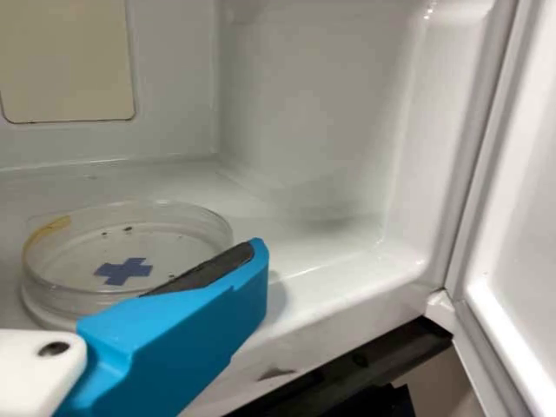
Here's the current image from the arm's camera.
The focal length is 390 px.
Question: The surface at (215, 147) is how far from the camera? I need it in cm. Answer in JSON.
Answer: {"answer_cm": 36}

